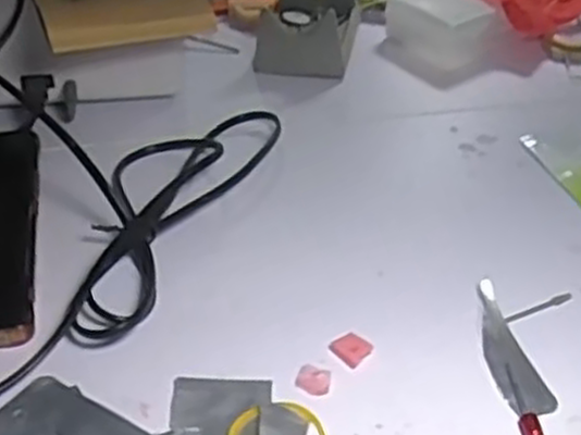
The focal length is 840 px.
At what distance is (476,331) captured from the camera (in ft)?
1.298

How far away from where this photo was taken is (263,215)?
46.0 cm

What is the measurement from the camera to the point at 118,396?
35.9 cm

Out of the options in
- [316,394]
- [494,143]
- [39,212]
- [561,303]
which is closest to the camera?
[316,394]

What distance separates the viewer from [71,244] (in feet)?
1.451

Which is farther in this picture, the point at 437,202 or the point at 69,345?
the point at 437,202

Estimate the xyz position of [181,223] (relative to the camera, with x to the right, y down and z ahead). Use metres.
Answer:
(-0.058, 0.003, 0.449)

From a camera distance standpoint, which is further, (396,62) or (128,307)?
(396,62)

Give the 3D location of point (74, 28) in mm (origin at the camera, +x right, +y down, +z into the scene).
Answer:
(-119, -104, 471)

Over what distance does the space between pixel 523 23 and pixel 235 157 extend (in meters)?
0.251

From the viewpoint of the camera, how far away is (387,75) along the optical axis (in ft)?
1.957

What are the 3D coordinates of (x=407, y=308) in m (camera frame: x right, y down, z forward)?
(0.057, 0.044, 0.408)

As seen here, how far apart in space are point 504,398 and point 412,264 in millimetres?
93

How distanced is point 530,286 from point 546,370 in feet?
0.181

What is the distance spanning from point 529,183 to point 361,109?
124 millimetres

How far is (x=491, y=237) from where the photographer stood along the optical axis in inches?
17.75

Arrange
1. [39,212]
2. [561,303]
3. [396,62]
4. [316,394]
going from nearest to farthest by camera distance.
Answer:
[316,394] → [561,303] → [39,212] → [396,62]

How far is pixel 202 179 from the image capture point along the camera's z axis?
1.573 feet

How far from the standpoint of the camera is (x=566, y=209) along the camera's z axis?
18.55 inches

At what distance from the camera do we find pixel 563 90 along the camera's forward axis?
579mm

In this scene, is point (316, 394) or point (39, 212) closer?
point (316, 394)

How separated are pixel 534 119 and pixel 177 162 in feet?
0.756

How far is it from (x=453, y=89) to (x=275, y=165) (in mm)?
160
